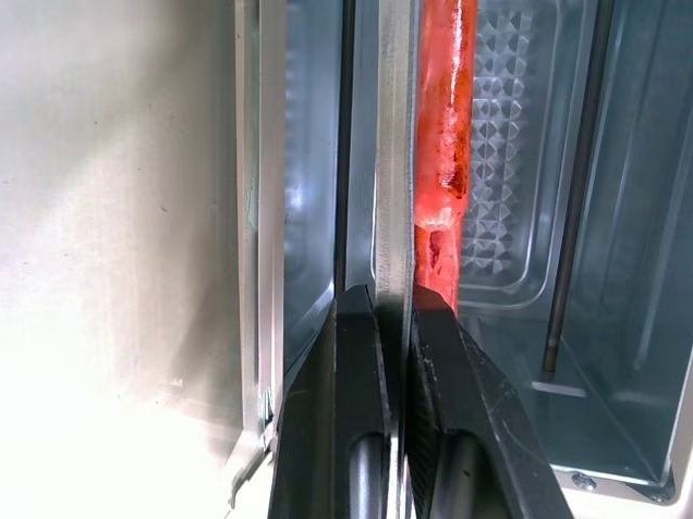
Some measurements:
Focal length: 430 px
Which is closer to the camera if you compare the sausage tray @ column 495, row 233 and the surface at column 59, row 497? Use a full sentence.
Of the sausage tray @ column 495, row 233 and the surface at column 59, row 497, the camera is closer to the surface at column 59, row 497.
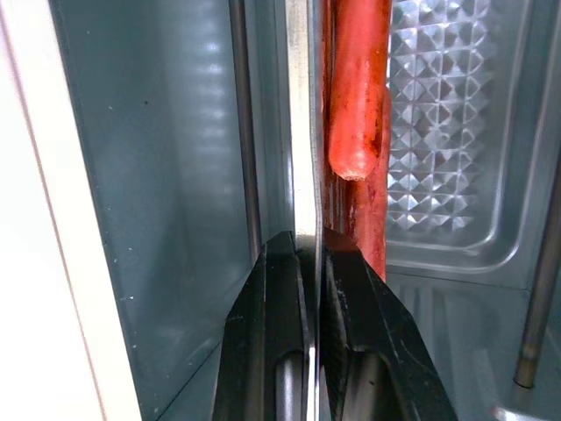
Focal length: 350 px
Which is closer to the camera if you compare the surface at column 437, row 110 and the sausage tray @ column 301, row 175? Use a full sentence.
Of the surface at column 437, row 110 and the sausage tray @ column 301, row 175, the camera is closer to the sausage tray @ column 301, row 175.
